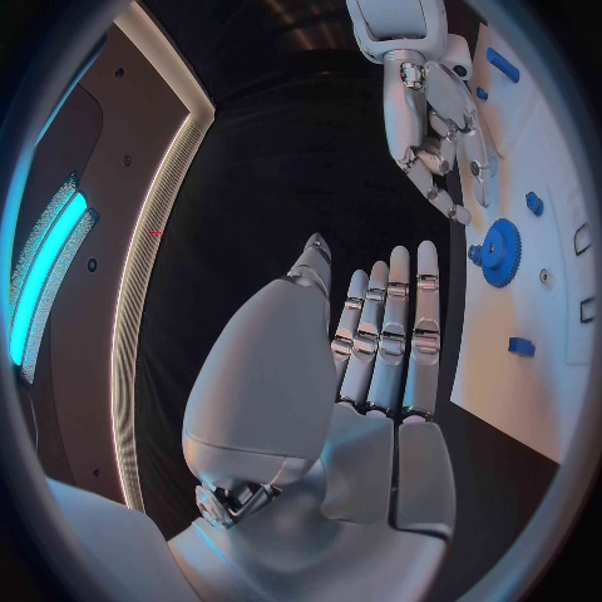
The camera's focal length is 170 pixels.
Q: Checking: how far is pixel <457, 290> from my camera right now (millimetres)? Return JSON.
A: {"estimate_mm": 262}
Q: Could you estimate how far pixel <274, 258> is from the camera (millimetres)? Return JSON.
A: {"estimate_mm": 669}
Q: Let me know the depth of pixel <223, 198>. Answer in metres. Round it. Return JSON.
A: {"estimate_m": 0.85}
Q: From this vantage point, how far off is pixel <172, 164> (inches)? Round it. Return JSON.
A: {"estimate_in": 39}
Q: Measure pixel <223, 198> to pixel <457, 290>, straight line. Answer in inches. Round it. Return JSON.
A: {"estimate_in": 42}
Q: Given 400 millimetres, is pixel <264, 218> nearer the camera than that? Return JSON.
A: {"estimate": false}
